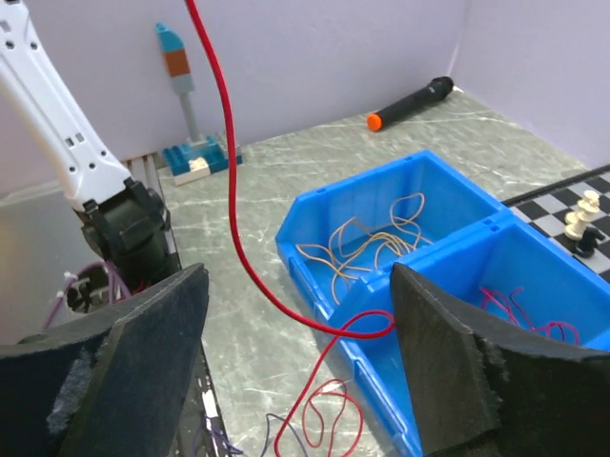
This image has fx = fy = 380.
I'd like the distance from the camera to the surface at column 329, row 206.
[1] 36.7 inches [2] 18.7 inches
2
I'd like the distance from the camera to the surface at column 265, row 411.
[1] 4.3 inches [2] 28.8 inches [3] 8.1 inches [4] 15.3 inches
4
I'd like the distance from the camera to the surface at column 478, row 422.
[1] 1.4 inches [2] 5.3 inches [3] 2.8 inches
3
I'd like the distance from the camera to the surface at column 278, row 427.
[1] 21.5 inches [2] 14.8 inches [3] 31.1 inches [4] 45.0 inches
2
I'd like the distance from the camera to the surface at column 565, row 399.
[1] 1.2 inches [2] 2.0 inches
2
